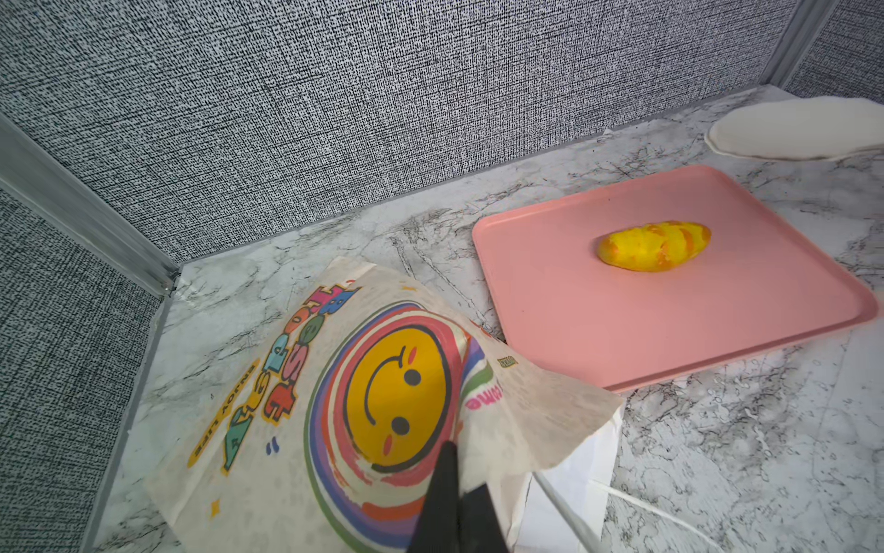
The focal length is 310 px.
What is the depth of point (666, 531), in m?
0.24
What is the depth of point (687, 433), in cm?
28.0
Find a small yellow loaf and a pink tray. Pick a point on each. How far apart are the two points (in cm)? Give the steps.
Small yellow loaf: at (649, 248), depth ≈ 35.6 cm
Pink tray: at (621, 329), depth ≈ 34.3 cm
Gap in the image plane ≈ 9.4 cm
Depth gap = 35.6 - 34.3 = 1.3 cm
Total distance = √(gap in the image plane² + depth gap²) = √(9.4² + 1.3²) = 9.5 cm
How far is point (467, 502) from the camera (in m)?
0.07
